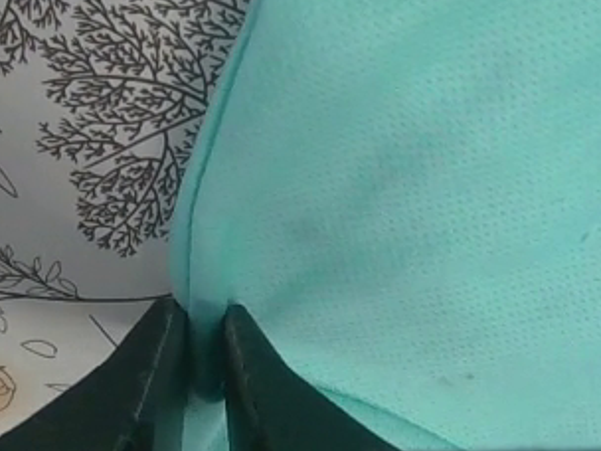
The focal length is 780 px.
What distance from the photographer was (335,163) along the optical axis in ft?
0.442

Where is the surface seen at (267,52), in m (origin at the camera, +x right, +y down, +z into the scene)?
(-0.005, -0.027, 0.122)

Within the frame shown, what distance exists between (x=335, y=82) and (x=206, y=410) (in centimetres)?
7.3

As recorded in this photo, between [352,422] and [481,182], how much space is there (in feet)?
0.211

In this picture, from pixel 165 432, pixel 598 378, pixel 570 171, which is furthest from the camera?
pixel 598 378

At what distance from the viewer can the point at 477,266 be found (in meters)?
0.149

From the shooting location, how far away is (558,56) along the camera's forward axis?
0.129 meters

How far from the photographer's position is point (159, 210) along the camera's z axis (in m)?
0.137

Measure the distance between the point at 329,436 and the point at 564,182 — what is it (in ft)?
0.258

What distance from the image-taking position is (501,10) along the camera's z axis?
0.124 meters

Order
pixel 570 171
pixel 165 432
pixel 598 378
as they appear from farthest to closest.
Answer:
pixel 598 378
pixel 570 171
pixel 165 432

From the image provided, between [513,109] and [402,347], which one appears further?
[402,347]

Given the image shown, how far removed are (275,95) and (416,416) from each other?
3.13 inches

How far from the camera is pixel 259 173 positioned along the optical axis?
134 mm

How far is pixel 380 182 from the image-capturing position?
0.138 metres

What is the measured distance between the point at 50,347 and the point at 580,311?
0.104 metres

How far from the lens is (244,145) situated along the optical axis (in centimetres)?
13.1

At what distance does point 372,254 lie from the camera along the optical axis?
14.6cm

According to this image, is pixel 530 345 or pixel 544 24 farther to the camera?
pixel 530 345

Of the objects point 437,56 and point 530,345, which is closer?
point 437,56

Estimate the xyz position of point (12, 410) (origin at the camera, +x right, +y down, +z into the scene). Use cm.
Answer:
(-6.1, 3.9, 15.9)

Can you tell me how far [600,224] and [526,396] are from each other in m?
0.042

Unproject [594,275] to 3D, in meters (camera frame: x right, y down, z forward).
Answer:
(0.055, 0.010, 0.153)
